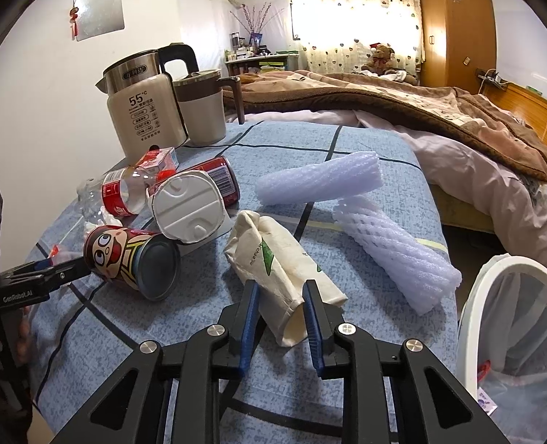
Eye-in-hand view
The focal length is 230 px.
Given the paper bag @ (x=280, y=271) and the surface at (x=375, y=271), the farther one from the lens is the surface at (x=375, y=271).
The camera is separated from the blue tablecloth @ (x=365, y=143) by thirty-two centimetres.
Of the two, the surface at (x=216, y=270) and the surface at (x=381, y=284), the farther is the surface at (x=216, y=270).
